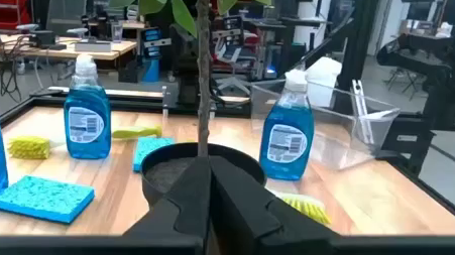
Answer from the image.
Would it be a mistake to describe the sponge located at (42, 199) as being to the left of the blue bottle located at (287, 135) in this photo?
no

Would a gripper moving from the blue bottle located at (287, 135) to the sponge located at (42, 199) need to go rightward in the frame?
no

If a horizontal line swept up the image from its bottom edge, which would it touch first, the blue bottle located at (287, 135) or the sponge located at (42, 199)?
the sponge

